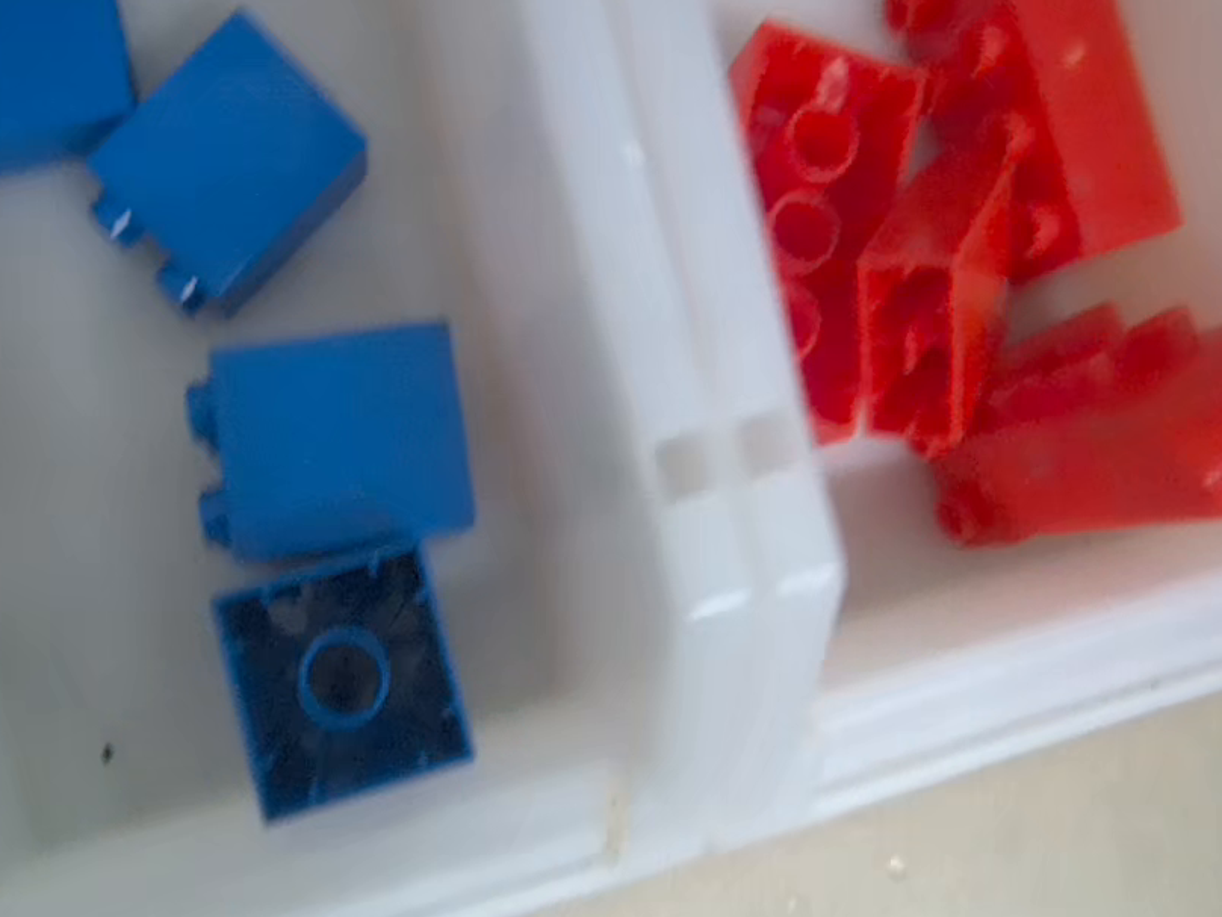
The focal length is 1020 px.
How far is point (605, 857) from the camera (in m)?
0.157
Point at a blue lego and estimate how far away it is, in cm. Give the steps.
Pixel: (226, 168)
Edges: (153, 241), (314, 83)
Size in the image = sqrt((314 - 153)^2 + (241 - 83)^2) = 226 px
Actual size: about 3.7 cm
Distance from the camera = focal length * actual size / size in the image = 1020 * 3.7 / 226 = 16.7 cm
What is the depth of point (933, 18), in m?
0.192
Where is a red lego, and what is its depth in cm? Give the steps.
Pixel: (1144, 427)
Edges: (1151, 318), (1174, 521)
Size in the image = sqrt((1174 - 1151)^2 + (521 - 318)^2) = 204 px
Actual size: about 3.2 cm
Distance from the camera = focal length * actual size / size in the image = 1020 * 3.2 / 204 = 16.0 cm
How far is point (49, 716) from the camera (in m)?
0.180
